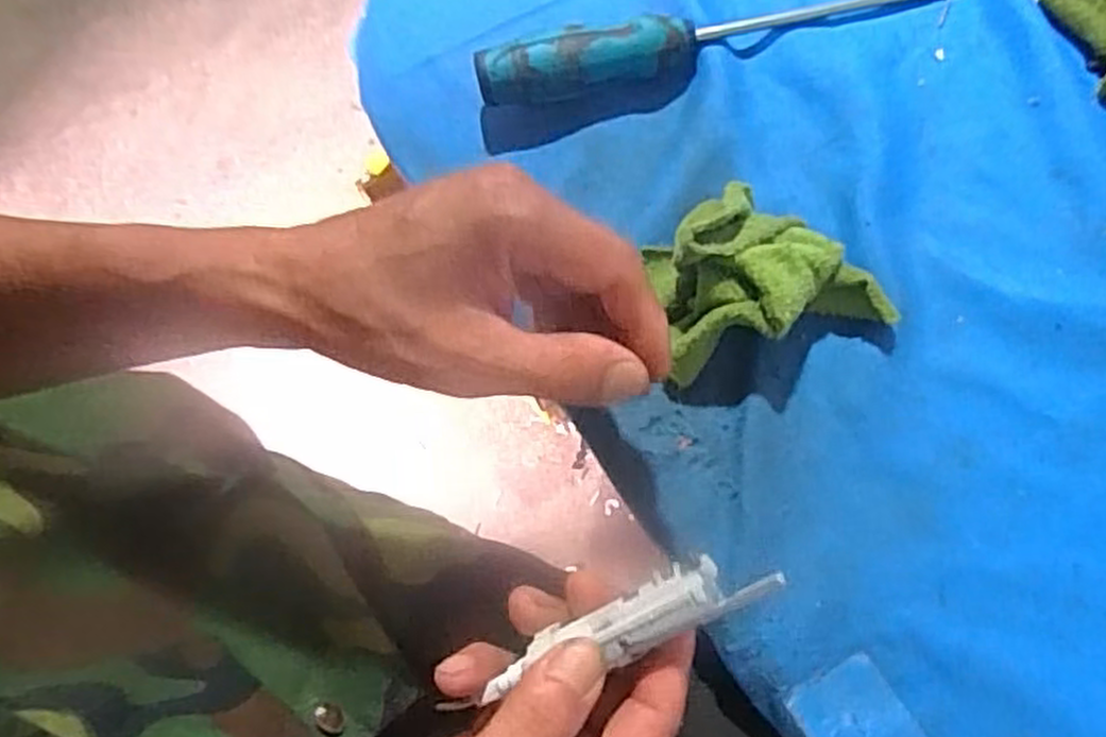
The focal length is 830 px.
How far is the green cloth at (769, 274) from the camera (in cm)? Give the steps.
Opposite edges: (668, 381), (898, 314)
Real size ≈ 10.7 cm
Size in the image = √((898 − 668)² + (381 − 314)²) = 240 px
Distance from the camera = focal length × real size / size in the image = 830 × 10.7 / 240 = 37.0 cm
